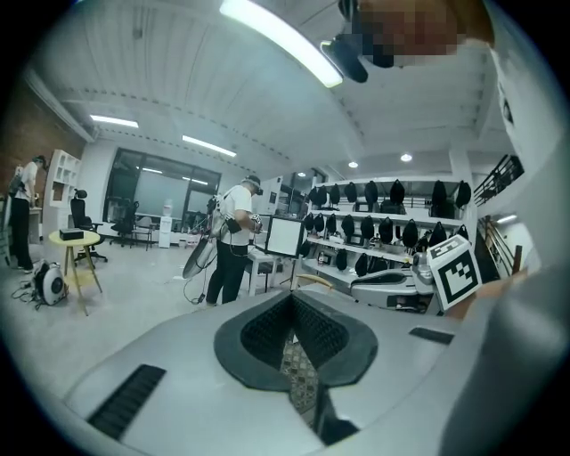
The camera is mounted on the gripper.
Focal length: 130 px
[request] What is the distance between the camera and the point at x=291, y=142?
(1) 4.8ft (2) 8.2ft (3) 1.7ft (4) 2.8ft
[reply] (2) 8.2ft
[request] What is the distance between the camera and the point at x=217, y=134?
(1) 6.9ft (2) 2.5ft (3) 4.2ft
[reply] (1) 6.9ft
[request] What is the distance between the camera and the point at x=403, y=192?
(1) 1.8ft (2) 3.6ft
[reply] (2) 3.6ft
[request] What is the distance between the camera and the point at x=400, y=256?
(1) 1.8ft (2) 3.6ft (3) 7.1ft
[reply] (2) 3.6ft
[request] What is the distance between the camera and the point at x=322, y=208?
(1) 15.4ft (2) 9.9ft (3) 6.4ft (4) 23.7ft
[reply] (3) 6.4ft
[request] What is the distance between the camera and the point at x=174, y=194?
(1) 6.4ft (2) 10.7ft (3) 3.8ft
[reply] (2) 10.7ft
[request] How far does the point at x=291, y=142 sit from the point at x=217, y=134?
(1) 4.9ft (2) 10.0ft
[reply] (1) 4.9ft
